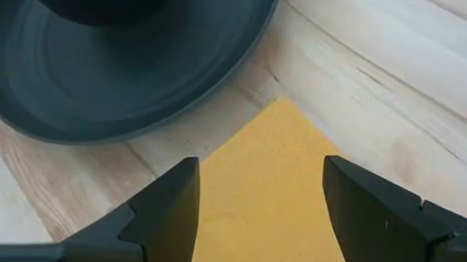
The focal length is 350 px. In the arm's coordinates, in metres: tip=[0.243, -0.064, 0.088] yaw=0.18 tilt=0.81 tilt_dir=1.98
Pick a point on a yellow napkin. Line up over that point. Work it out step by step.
Yellow napkin: pixel (267, 253)
Spot straight below the gripper: (286, 211)
Error right in the image ≈ -0.012 m
Error up in the image ≈ -0.021 m
Image right, in the arm's axes = (cos(yaw), sin(yaw)) = (cos(0.18), sin(0.18)) = (0.984, 0.179)
Image up, in the arm's axes = (-sin(yaw), cos(yaw)) = (-0.179, 0.984)
Move = error right * image right + error up * image up = -0.012 * (0.984, 0.179) + (-0.021) * (-0.179, 0.984) = (-0.008, -0.023) m
Target = tip + move = (0.243, -0.064) + (-0.008, -0.023) = (0.235, -0.087) m
Length of the move = sqrt((-0.008)^2 + (-0.023)^2) = 0.024 m
Lined up before moving (within 0.02 m)? 0.024 >= 0.02, so no
